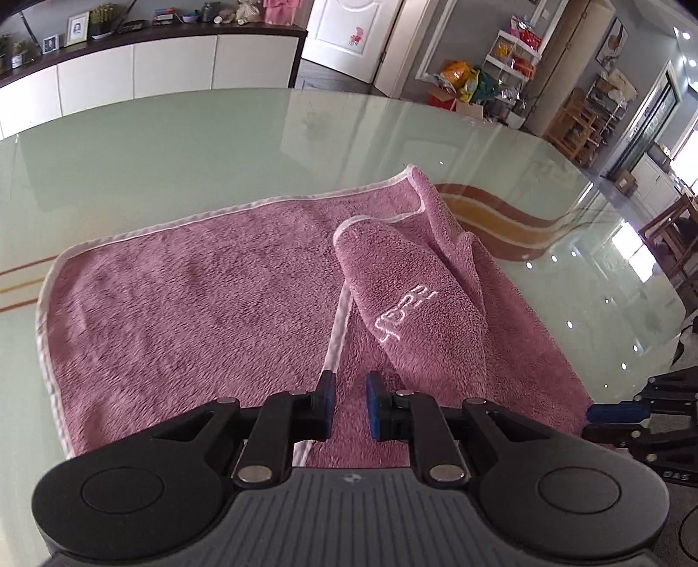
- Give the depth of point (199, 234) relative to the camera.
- Estimated at 19.9 cm.
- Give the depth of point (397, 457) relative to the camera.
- Estimated at 15.3 cm.
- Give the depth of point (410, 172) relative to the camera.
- Estimated at 28.9 cm.
